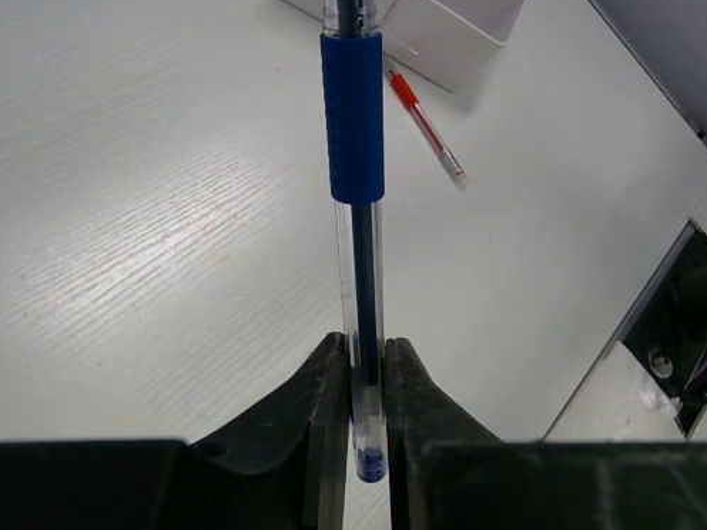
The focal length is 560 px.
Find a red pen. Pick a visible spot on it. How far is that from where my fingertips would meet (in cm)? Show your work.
Where the fingertips would meet: pixel (368, 346), depth ≈ 14.9 cm
Red pen: pixel (425, 123), depth ≈ 47.1 cm
Forward = object depth − fingertip depth = 47.1 − 14.9 = 32.2 cm
Right of the fingertips ≈ 3.5 cm
Down from the fingertips ≈ -15.4 cm
Straight-line distance = √(forward² + right² + down²) = √(32.2² + 3.5² + (-15.4)²) = 35.9 cm
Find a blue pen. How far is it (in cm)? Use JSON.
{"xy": [357, 121], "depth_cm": 9.3}
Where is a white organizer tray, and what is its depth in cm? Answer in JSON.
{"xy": [452, 24], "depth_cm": 43.4}
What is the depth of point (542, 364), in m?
0.450
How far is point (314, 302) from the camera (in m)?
0.377
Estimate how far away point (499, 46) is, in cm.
44.3
